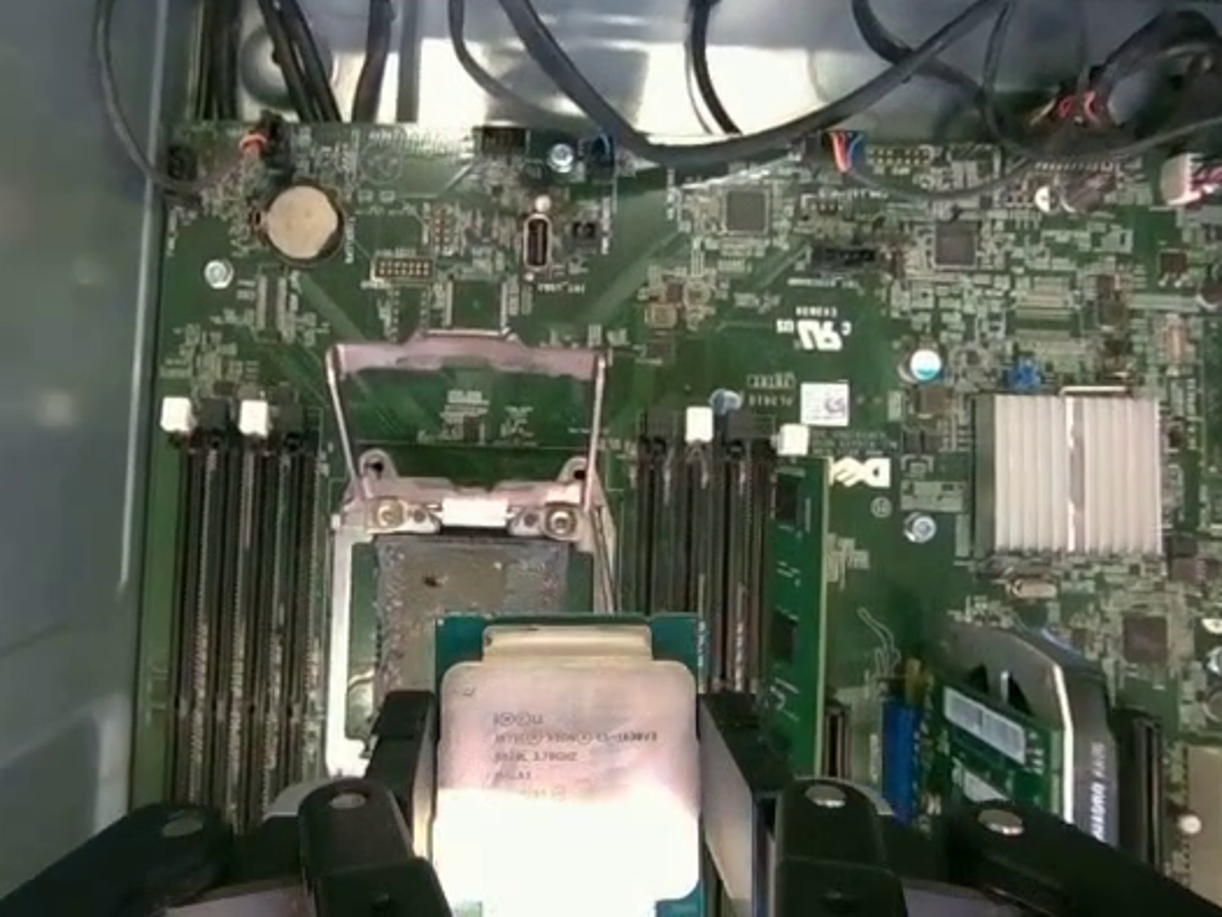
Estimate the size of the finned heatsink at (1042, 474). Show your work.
Real size ≈ 4.7 cm
Edge pixels: (976, 474), (1162, 474)
Size in pixels = 1162 − 976 = 186 px
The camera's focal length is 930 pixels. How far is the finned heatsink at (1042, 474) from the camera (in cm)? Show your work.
Depth = focal length × real size ÷ size in pixels = 930 × 4.7 ÷ 186 = 23.5 cm
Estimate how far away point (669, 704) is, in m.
0.15
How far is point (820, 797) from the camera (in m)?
0.11
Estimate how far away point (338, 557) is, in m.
0.25
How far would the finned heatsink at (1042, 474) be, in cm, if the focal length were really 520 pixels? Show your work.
Depth = focal length × real size ÷ size in pixels = 520 × 4.7 ÷ 186 = 13.1 cm
